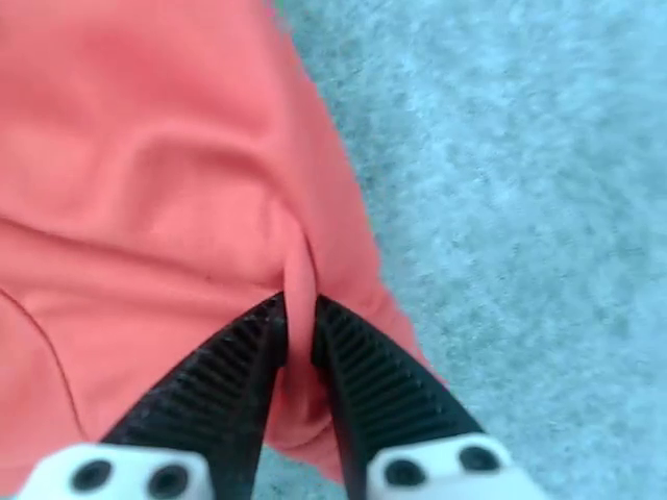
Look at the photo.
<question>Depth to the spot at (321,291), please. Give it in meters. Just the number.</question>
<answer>0.138</answer>
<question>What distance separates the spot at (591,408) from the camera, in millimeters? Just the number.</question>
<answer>196</answer>
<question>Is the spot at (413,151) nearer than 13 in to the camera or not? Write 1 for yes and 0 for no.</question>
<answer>1</answer>
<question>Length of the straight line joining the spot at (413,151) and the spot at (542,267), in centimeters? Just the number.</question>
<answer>6.6</answer>
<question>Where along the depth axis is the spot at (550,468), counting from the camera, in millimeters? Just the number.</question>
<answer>206</answer>
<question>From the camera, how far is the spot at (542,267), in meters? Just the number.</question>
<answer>0.171</answer>
